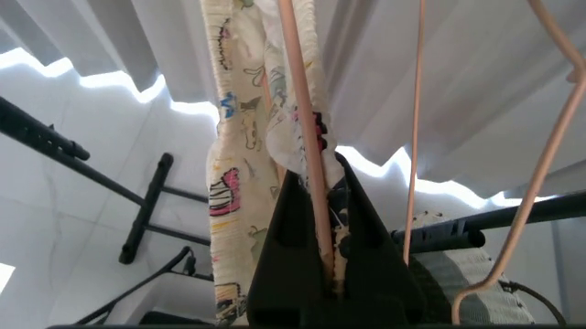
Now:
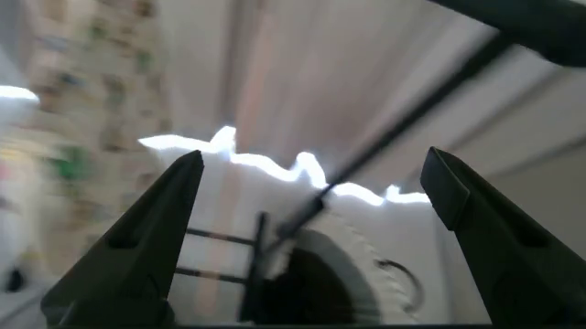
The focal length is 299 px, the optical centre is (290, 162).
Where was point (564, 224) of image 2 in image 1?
out of view
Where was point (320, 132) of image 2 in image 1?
[426, 127]
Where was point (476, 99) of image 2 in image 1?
out of view
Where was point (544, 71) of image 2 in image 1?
out of view
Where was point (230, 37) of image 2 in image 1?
[339, 23]
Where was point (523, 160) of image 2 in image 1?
out of view
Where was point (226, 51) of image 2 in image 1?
[332, 39]
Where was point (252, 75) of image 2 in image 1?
[358, 65]
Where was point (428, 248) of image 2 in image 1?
[542, 261]
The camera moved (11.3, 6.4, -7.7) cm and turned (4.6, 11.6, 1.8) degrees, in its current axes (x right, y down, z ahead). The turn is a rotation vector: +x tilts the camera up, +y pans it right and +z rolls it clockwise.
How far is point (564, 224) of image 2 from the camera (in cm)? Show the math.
Match in image 1: out of view, so can't triangulate
Depth ≈ 100.3 cm
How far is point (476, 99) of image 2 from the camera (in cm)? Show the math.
Match in image 1: out of view, so can't triangulate
Depth ≈ 82.1 cm
